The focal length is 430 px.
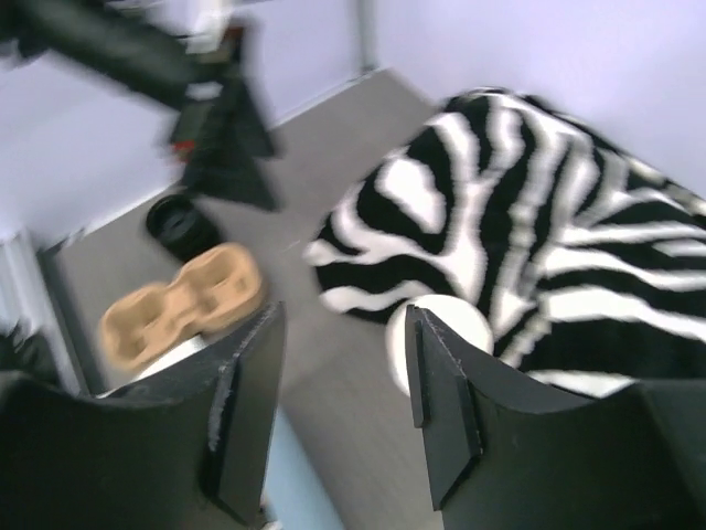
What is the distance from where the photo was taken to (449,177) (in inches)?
20.39

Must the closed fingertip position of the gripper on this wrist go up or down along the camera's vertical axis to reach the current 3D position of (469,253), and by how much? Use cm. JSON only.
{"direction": "up", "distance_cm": 3.0}

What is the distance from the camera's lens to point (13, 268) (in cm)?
70.9

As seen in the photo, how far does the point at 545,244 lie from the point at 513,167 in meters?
0.107

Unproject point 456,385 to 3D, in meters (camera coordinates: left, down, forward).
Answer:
(-0.021, 0.025, 0.087)

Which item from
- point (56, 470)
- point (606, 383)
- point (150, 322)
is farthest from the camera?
point (150, 322)

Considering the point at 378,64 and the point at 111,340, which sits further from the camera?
the point at 378,64

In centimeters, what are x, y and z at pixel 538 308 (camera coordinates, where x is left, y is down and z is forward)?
(-18.2, 4.3, 42.6)

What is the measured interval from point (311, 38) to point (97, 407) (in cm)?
87.0

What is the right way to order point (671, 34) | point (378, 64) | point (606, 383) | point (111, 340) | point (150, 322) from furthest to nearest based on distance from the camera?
point (378, 64), point (150, 322), point (111, 340), point (671, 34), point (606, 383)

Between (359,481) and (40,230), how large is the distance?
0.700m

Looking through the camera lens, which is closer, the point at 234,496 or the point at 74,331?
the point at 234,496

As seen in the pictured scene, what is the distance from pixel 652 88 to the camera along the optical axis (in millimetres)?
467

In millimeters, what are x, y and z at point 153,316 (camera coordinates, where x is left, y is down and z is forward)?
(279, 72, 597)

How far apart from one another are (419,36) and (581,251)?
0.504m

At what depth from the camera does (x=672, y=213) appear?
46.4cm

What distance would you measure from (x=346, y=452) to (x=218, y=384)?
19.46 inches

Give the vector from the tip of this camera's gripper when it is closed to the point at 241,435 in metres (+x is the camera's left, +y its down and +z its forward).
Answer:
(0.022, 0.020, -0.055)

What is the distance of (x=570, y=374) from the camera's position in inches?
15.31

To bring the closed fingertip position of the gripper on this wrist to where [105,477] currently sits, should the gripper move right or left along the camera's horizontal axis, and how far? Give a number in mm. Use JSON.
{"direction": "left", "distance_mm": 27}

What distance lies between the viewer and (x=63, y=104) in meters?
0.640

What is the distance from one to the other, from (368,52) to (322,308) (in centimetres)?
56.1

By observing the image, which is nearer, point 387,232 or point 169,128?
point 169,128

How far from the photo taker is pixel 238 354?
3.83 inches

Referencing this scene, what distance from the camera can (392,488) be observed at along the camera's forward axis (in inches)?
19.88

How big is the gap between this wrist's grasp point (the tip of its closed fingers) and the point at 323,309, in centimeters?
47.9

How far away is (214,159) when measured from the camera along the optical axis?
12.43 inches
